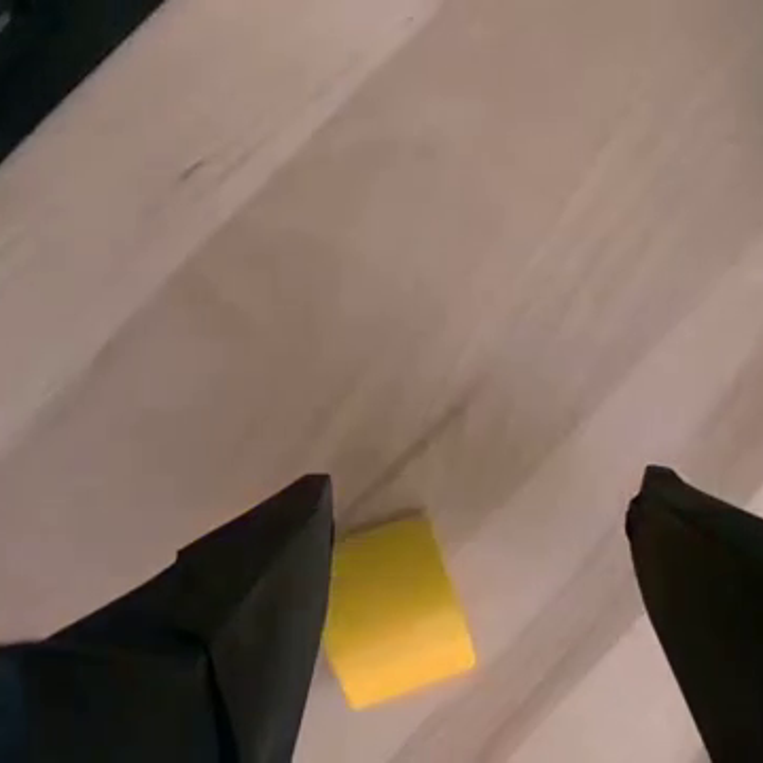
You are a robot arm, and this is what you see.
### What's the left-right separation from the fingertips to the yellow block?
14 mm left

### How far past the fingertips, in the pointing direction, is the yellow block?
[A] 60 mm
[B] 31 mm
B

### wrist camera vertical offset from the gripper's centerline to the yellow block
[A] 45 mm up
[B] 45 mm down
B

